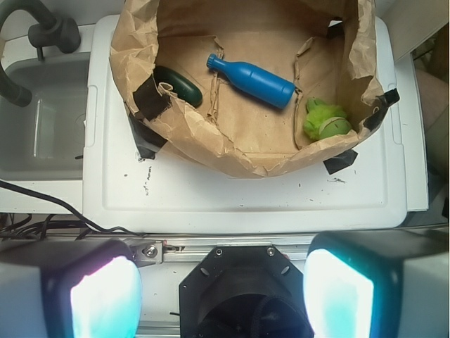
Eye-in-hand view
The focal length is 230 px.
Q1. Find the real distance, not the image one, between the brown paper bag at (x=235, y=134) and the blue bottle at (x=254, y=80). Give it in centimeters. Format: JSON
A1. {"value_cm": 6.8}

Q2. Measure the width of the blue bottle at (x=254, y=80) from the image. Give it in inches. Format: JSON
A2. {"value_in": 1.2}

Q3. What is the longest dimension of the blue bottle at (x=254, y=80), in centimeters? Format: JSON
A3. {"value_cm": 11.1}

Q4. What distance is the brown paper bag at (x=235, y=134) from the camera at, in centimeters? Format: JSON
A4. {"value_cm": 29.7}

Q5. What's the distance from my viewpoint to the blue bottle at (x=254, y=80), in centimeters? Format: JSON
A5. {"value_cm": 27.6}

